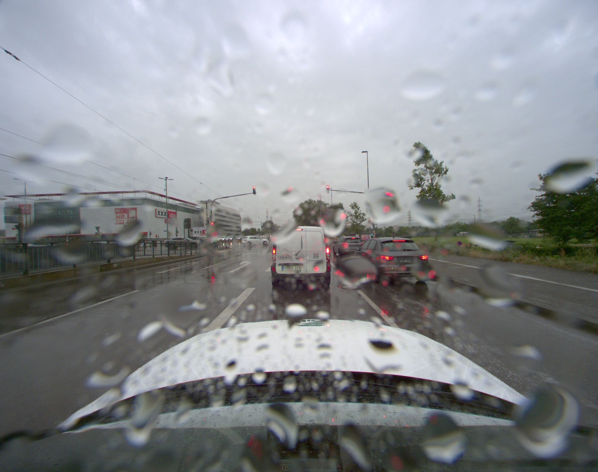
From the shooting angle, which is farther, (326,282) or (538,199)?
(538,199)

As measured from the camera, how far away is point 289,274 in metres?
6.21

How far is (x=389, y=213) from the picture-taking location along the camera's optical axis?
22953 millimetres

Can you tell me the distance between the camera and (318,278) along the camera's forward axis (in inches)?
262

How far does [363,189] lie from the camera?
76.8 ft

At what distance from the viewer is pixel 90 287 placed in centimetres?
868

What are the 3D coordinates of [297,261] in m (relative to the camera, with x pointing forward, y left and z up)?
(6.25, 0.17, -0.75)

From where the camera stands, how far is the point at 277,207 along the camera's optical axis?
6290 mm

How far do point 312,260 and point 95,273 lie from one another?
8715 mm

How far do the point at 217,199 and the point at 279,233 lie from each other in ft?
64.0

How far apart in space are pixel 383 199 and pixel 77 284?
22.9m

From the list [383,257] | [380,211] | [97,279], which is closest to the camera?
[383,257]

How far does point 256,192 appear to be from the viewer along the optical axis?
77.5 ft

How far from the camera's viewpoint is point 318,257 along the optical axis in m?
6.31

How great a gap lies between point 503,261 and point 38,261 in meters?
16.9

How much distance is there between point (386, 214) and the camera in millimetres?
23044

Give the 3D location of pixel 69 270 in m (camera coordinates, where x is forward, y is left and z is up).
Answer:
(7.90, 8.25, -1.26)

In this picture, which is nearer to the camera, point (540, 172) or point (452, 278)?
point (452, 278)

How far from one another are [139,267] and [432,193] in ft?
61.7

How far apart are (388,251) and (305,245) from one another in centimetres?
250

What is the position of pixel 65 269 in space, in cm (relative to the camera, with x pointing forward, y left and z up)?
(779, 826, -121)

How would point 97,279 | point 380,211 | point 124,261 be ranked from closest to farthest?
1. point 97,279
2. point 124,261
3. point 380,211

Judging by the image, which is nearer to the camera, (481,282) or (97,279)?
(481,282)
